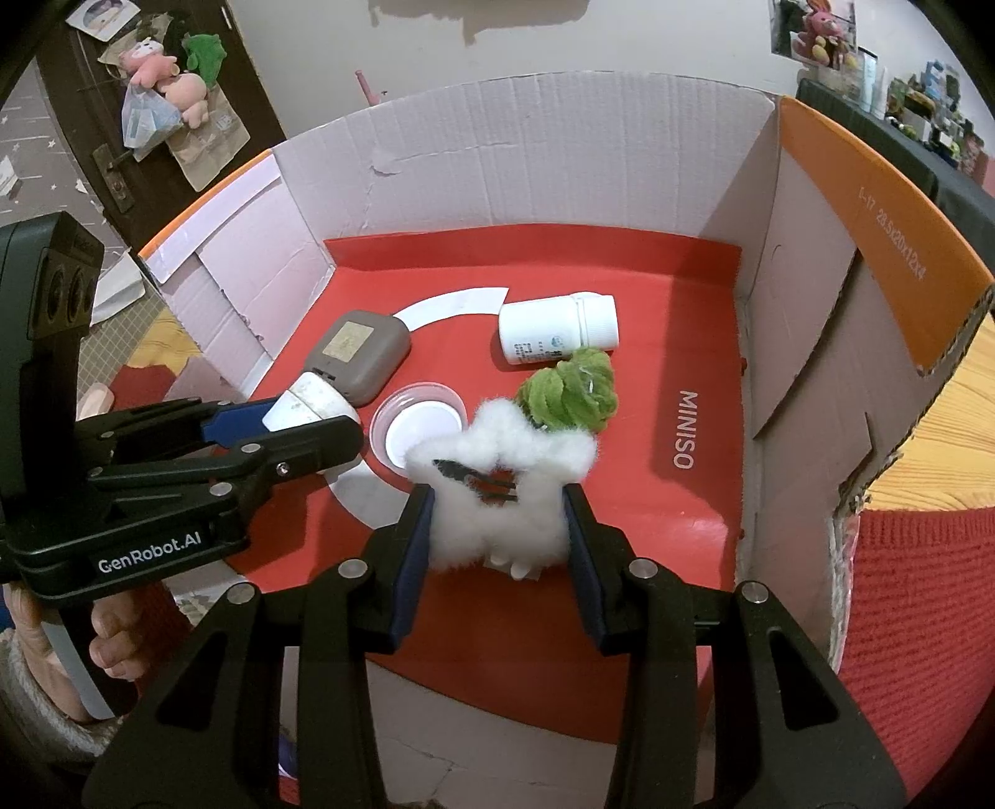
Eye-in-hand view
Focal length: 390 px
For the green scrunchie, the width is 0.034 metres.
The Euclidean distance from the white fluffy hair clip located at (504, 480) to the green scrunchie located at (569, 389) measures 0.038 metres.
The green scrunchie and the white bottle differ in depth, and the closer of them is the green scrunchie.
